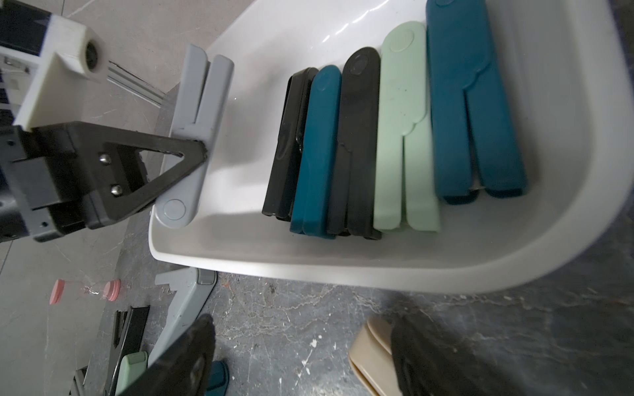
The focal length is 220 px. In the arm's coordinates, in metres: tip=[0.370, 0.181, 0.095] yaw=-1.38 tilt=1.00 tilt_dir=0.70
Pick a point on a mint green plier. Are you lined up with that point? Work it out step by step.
Mint green plier: pixel (401, 126)
Where the gripper would land if lowered straight down: (378, 311)
Error right in the picture ~ 0.040 m
Error up in the picture ~ 0.107 m
Picture right, in the arm's axes = (cos(yaw), sin(yaw)) = (cos(-1.38), sin(-1.38)) = (0.190, -0.982)
Picture up, in the arm's axes = (-sin(yaw), cos(yaw)) = (0.982, 0.190)
Move = error right * picture right + error up * picture up = 0.040 * (0.190, -0.982) + 0.107 * (0.982, 0.190) = (0.113, -0.019) m
Goal = tip + move = (0.370, 0.181) + (0.113, -0.019) = (0.483, 0.162) m
Length of the move = sqrt(0.113**2 + (-0.019)**2) = 0.115 m
Lined up (within 0.02 m)? 0.115 >= 0.02, so no
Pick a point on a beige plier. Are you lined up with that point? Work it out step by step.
Beige plier: pixel (370, 349)
Where the gripper would land if lowered straight down: (378, 311)
Error right in the picture ~ 0.005 m (measured parallel to the ground, though from here the point appears left of the landing spot)
Error up in the picture ~ -0.016 m
Picture right, in the arm's axes = (cos(yaw), sin(yaw)) = (cos(-1.38), sin(-1.38)) = (0.190, -0.982)
Picture up, in the arm's axes = (-sin(yaw), cos(yaw)) = (0.982, 0.190)
Move = error right * picture right + error up * picture up = 0.005 * (0.190, -0.982) + (-0.016) * (0.982, 0.190) = (-0.015, -0.008) m
Goal = tip + move = (0.370, 0.181) + (-0.015, -0.008) = (0.355, 0.173) m
Length of the move = sqrt((-0.015)**2 + (-0.008)**2) = 0.017 m
Lined up (within 0.02 m)? 0.017 < 0.02, so yes
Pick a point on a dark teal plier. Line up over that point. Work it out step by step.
Dark teal plier: pixel (317, 147)
Where the gripper would land if lowered straight down: (378, 311)
Error right in the picture ~ -0.024 m
Error up in the picture ~ 0.116 m
Picture right, in the arm's axes = (cos(yaw), sin(yaw)) = (cos(-1.38), sin(-1.38)) = (0.190, -0.982)
Picture up, in the arm's axes = (-sin(yaw), cos(yaw)) = (0.982, 0.190)
Move = error right * picture right + error up * picture up = -0.024 * (0.190, -0.982) + 0.116 * (0.982, 0.190) = (0.109, 0.046) m
Goal = tip + move = (0.370, 0.181) + (0.109, 0.046) = (0.479, 0.227) m
Length of the move = sqrt(0.109**2 + 0.046**2) = 0.118 m
Already lined up (within 0.02 m)? 0.118 >= 0.02, so no
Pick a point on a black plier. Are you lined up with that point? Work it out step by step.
Black plier: pixel (288, 144)
Where the gripper would land if lowered straight down: (378, 311)
Error right in the picture ~ -0.053 m
Error up in the picture ~ 0.127 m
Picture right, in the arm's axes = (cos(yaw), sin(yaw)) = (cos(-1.38), sin(-1.38)) = (0.190, -0.982)
Picture up, in the arm's axes = (-sin(yaw), cos(yaw)) = (0.982, 0.190)
Move = error right * picture right + error up * picture up = -0.053 * (0.190, -0.982) + 0.127 * (0.982, 0.190) = (0.115, 0.076) m
Goal = tip + move = (0.370, 0.181) + (0.115, 0.076) = (0.485, 0.257) m
Length of the move = sqrt(0.115**2 + 0.076**2) = 0.138 m
Lined up (within 0.02 m)? 0.138 >= 0.02, so no
